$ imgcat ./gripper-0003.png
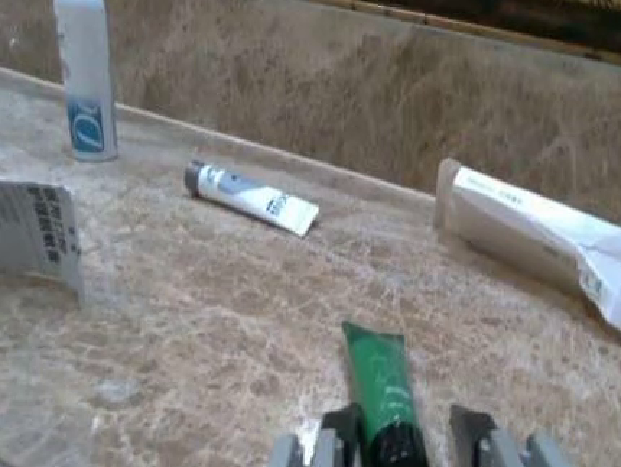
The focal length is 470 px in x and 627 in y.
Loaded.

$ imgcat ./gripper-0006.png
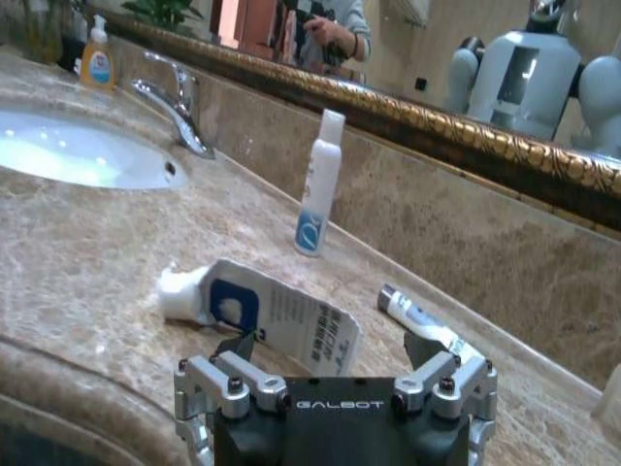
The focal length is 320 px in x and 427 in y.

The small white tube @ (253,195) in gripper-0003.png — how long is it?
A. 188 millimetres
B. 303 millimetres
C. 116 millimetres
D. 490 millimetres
C. 116 millimetres
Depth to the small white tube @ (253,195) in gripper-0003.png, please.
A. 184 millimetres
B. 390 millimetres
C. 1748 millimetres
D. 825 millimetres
B. 390 millimetres
